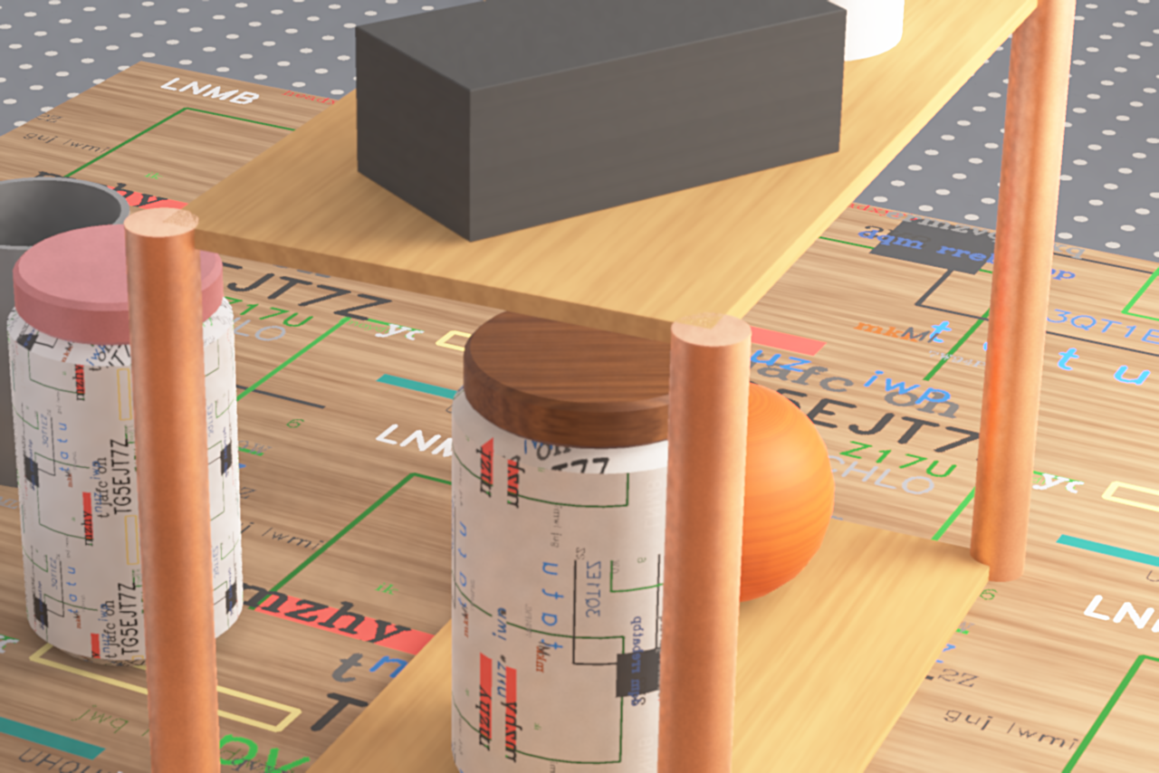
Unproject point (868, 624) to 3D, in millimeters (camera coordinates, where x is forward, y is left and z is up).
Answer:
(1081, -100, -82)

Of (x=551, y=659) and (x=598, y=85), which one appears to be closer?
(x=598, y=85)

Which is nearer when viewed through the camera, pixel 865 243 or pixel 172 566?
pixel 172 566

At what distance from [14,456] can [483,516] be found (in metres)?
0.301

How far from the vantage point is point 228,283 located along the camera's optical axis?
4.411 feet

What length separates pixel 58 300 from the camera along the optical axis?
1002 millimetres

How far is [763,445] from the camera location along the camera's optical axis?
105.4cm

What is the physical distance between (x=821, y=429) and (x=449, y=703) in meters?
0.257

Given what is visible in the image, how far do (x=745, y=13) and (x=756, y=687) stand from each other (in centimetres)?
26.8

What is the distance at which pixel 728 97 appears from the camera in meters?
0.860

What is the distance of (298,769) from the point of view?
3.291 feet

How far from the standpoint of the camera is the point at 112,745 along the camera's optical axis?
1.014 meters

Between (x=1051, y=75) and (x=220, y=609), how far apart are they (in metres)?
0.331

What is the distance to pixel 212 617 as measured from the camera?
0.888 m

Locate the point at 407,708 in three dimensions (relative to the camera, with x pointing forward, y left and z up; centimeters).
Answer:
(102.6, 5.6, -10.5)

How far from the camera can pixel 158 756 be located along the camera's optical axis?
902 millimetres

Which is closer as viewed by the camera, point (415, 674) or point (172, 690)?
point (172, 690)
